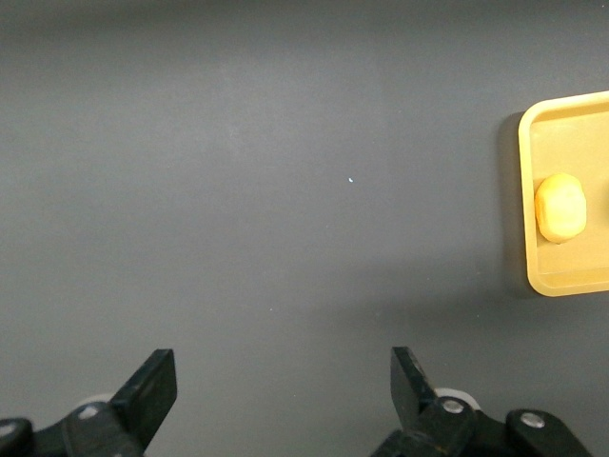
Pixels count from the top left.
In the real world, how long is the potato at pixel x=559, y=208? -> That's around 0.090 m.
